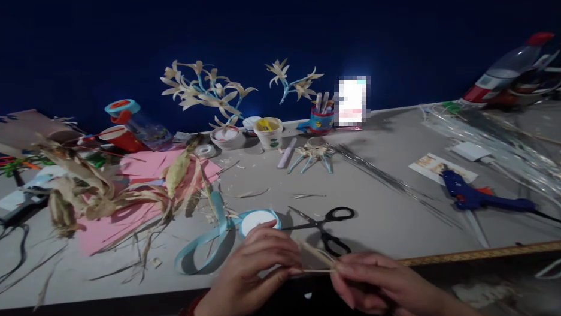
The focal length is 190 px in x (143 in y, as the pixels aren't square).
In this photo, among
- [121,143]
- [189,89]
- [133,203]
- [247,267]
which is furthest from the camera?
[121,143]

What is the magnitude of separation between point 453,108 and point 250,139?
0.605 m

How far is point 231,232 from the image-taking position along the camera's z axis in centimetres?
36.4

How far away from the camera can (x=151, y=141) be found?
1.763ft

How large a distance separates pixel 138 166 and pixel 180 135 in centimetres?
15.7

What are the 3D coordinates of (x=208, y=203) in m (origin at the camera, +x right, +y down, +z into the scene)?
(-0.159, 0.132, 0.413)

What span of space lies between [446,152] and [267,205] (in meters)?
0.452

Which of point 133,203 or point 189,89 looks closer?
point 189,89

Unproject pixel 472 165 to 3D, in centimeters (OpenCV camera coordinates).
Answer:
(42.4, 2.1, 42.4)

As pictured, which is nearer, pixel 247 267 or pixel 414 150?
pixel 247 267

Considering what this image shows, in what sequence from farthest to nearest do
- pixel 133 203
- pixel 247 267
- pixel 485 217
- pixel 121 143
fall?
pixel 121 143 → pixel 133 203 → pixel 485 217 → pixel 247 267

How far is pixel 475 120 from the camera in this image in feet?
1.670

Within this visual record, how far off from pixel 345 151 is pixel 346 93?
22.5cm

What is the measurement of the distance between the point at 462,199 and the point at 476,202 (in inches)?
0.77

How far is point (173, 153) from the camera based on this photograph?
21.10 inches

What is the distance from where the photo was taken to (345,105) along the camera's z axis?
1.765ft

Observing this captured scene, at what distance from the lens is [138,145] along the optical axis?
21.60 inches

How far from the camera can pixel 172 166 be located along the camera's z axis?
461mm

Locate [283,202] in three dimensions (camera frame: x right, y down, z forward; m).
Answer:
(0.007, 0.124, 0.397)

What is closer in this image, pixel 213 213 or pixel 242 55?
pixel 213 213

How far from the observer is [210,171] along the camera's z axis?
47.5cm

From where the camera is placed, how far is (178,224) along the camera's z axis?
1.270ft

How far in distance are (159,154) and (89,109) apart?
272 mm
